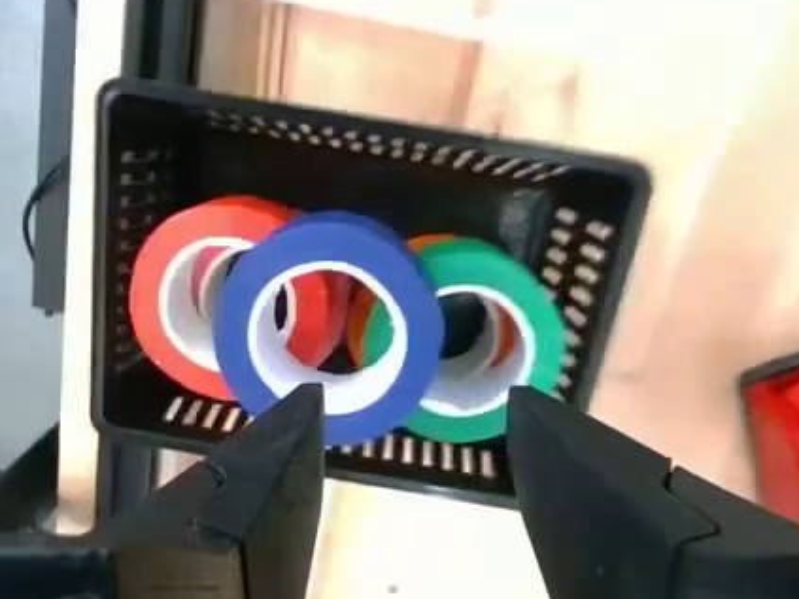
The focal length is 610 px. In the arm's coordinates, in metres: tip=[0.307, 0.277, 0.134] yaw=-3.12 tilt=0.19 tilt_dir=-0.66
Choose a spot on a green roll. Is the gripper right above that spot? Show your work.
Green roll: pixel (486, 342)
Spot straight below the gripper: (436, 348)
Offset right in the picture: about 0.015 m
Offset up in the picture: about -0.013 m
Picture right, in the arm's axes = (cos(yaw), sin(yaw)) = (cos(-3.12), sin(-3.12)) = (-1.000, -0.022)
Picture up, in the arm's axes = (-sin(yaw), cos(yaw)) = (0.022, -1.000)
Move = offset right * picture right + offset up * picture up = 0.015 * (-1.000, -0.022) + (-0.013) * (0.022, -1.000) = (-0.015, 0.013) m
New position = tip + move = (0.307, 0.277) + (-0.015, 0.013) = (0.292, 0.290) m
Distance to move = sqrt((-0.015)^2 + 0.013^2) = 0.01985 m
Lined up (within 0.02 m)? 0.01985 < 0.02, so yes
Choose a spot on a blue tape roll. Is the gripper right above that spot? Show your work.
Blue tape roll: pixel (327, 324)
Spot straight below the gripper: (436, 348)
Offset right in the picture: about -0.034 m
Offset up in the picture: about 0.000 m
Picture right, in the arm's axes = (cos(yaw), sin(yaw)) = (cos(-3.12), sin(-3.12)) = (-1.000, -0.022)
Picture up, in the arm's axes = (-sin(yaw), cos(yaw)) = (0.022, -1.000)
Move = offset right * picture right + offset up * picture up = -0.034 * (-1.000, -0.022) + 0.000 * (0.022, -1.000) = (0.034, 0.001) m
New position = tip + move = (0.307, 0.277) + (0.034, 0.001) = (0.341, 0.278) m
Distance to move = sqrt(0.034^2 + 0.001^2) = 0.034 m
Lined up (within 0.02 m)? 0.034 >= 0.02, so no
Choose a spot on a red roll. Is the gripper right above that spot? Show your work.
Red roll: pixel (184, 295)
Spot straight below the gripper: (436, 348)
Offset right in the picture: about -0.078 m
Offset up in the picture: about 0.009 m
Picture right, in the arm's axes = (cos(yaw), sin(yaw)) = (cos(-3.12), sin(-3.12)) = (-1.000, -0.022)
Picture up, in the arm's axes = (-sin(yaw), cos(yaw)) = (0.022, -1.000)
Move = offset right * picture right + offset up * picture up = -0.078 * (-1.000, -0.022) + 0.009 * (0.022, -1.000) = (0.078, -0.007) m
New position = tip + move = (0.307, 0.277) + (0.078, -0.007) = (0.385, 0.270) m
Distance to move = sqrt(0.078^2 + (-0.007)^2) = 0.078 m
Lined up (within 0.02 m)? 0.078 >= 0.02, so no
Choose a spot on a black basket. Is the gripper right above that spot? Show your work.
Black basket: pixel (363, 133)
Spot straight below the gripper: (436, 348)
Offset right in the picture: about -0.022 m
Offset up in the picture: about 0.055 m
Picture right, in the arm's axes = (cos(yaw), sin(yaw)) = (cos(-3.12), sin(-3.12)) = (-1.000, -0.022)
Picture up, in the arm's axes = (-sin(yaw), cos(yaw)) = (0.022, -1.000)
Move = offset right * picture right + offset up * picture up = -0.022 * (-1.000, -0.022) + 0.055 * (0.022, -1.000) = (0.023, -0.055) m
New position = tip + move = (0.307, 0.277) + (0.023, -0.055) = (0.330, 0.222) m
Distance to move = sqrt(0.023^2 + (-0.055)^2) = 0.060 m
Lined up (within 0.02 m)? 0.060 >= 0.02, so no
